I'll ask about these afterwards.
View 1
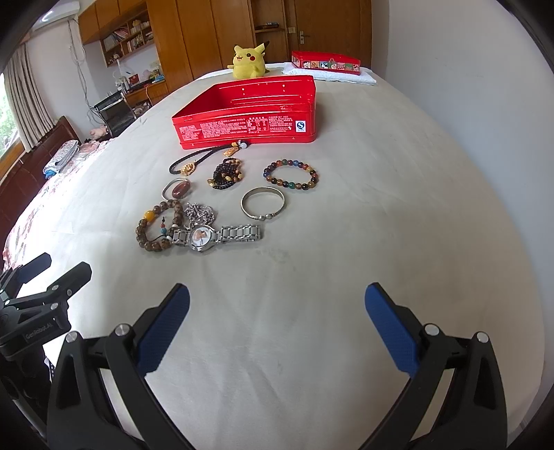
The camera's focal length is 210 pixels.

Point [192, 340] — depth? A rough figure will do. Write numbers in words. Fifteen centimetres.
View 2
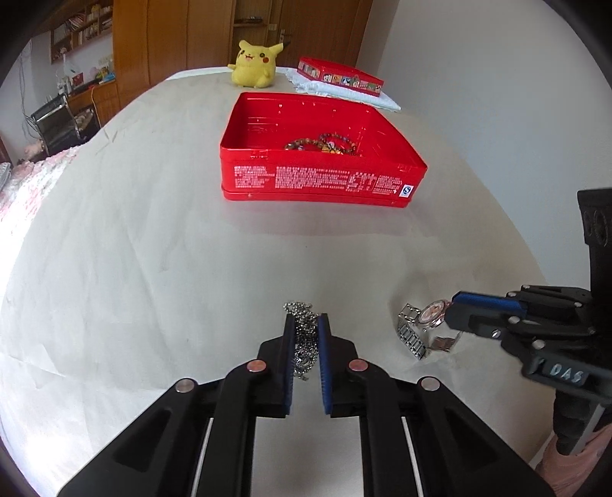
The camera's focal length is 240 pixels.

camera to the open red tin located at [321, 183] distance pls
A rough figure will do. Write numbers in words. Twenty-five centimetres.
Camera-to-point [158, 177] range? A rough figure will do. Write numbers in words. Twenty-six centimetres.
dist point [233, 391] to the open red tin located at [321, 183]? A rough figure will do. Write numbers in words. Twenty-three centimetres.
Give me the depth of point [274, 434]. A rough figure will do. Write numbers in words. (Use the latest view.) Thirteen centimetres.
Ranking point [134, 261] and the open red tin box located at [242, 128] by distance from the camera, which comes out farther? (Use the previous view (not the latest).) The open red tin box located at [242, 128].
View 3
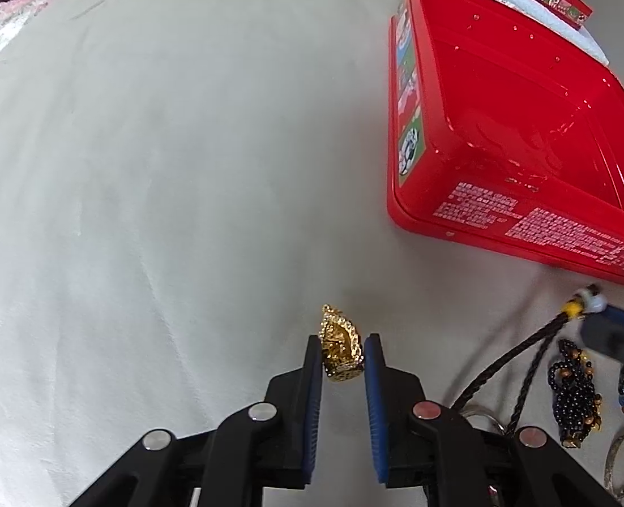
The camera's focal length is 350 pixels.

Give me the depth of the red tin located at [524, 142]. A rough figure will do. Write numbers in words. Twenty-three centimetres.
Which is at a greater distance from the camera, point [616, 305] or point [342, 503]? Point [616, 305].
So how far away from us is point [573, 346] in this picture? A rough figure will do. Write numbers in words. Sixteen centimetres.
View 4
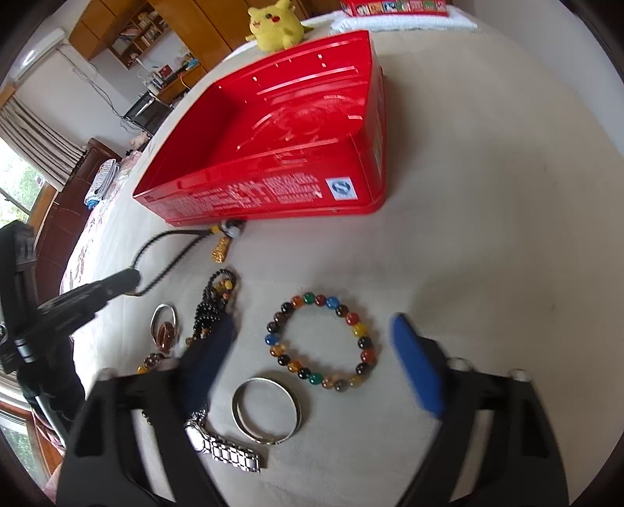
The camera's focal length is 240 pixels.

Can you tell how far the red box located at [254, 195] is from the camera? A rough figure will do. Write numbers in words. Sixteen centimetres.
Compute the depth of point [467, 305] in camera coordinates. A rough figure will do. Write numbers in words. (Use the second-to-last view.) Sixteen centimetres.
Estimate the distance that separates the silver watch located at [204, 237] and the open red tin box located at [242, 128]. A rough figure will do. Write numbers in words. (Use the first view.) Twenty centimetres.
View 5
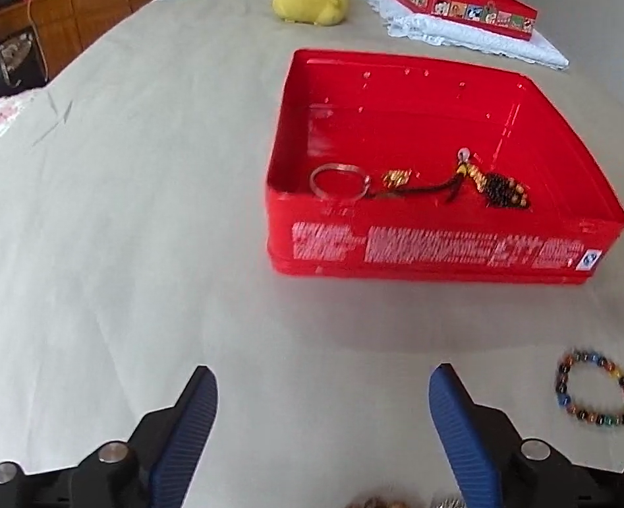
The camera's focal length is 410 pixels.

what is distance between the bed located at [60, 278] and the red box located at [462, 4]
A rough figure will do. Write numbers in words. Seventy-two centimetres.
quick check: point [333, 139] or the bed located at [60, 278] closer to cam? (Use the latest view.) The bed located at [60, 278].
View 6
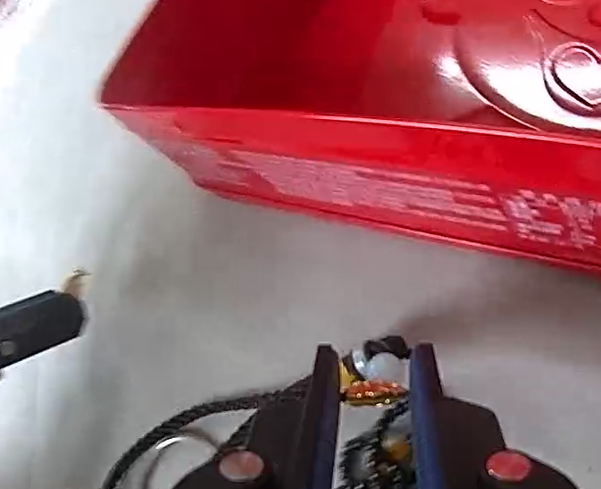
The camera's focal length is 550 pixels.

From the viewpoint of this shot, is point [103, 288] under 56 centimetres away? Yes.
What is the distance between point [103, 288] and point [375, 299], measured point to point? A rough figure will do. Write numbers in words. Fourteen centimetres.
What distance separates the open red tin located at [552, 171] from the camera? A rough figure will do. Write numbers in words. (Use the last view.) Ten centimetres.
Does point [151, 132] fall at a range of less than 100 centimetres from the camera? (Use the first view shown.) Yes.
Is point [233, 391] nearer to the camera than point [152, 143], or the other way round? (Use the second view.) Point [233, 391].
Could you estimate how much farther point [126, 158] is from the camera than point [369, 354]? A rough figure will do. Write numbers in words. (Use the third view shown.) Six centimetres.
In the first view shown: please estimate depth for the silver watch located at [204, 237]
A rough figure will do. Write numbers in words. Twenty-one centimetres.
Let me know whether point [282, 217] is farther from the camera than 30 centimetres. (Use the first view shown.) No.
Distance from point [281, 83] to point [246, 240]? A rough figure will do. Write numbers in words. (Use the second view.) Sixty-seven centimetres.
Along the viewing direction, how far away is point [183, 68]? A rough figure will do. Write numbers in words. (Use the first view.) One hundred sixty-eight centimetres.
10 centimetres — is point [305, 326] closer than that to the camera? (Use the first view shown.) No.
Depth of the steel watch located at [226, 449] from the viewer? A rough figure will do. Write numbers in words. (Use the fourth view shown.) Twelve centimetres.
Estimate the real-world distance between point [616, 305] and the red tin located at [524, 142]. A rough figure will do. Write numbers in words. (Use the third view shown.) Fifteen centimetres.
